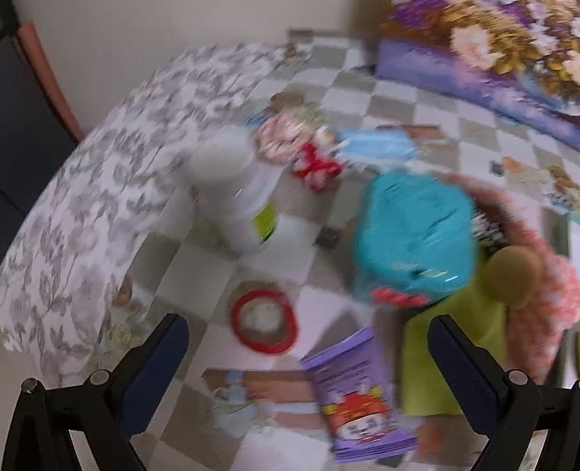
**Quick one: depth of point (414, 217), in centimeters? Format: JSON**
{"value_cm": 17.1}

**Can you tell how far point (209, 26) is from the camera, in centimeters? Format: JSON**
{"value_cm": 52.7}

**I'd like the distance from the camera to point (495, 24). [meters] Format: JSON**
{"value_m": 0.254}

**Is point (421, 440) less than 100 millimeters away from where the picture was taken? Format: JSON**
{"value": false}

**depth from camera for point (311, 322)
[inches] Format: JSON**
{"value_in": 9.1}

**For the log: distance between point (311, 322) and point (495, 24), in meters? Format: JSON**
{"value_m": 0.486}

